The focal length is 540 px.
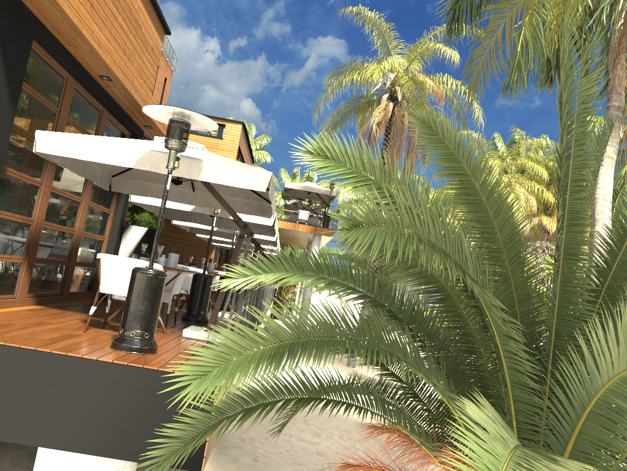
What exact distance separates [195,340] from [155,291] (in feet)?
5.04

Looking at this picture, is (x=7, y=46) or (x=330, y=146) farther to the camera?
(x=7, y=46)

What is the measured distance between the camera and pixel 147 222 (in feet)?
54.0

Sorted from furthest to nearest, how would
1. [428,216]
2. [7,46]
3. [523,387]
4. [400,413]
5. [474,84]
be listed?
[474,84] > [7,46] > [400,413] > [523,387] > [428,216]

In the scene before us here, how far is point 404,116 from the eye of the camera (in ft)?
68.1

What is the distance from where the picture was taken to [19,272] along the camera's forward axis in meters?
6.27

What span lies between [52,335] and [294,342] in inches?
112

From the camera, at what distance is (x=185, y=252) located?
22296 mm

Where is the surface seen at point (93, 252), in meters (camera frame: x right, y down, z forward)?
(-3.46, 0.44, 8.57)

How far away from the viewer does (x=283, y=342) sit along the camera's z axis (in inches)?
120

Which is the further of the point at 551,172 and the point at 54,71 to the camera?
the point at 551,172

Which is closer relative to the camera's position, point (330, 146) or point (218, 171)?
point (330, 146)

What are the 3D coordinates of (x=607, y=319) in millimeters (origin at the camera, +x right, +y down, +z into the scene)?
(1903, 609, 3519)

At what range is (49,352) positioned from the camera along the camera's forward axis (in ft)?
13.6

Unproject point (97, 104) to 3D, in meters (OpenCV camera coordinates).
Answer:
(-3.03, -1.69, 7.62)

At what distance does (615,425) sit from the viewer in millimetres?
2922

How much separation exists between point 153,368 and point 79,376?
56 cm

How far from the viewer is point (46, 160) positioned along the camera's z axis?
253 inches

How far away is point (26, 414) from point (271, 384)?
1.95 meters

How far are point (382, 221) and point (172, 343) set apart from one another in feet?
12.1

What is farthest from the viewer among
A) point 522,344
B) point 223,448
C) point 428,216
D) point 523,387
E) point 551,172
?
point 551,172

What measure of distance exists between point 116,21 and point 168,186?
371 cm

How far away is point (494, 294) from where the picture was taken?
4.01 m
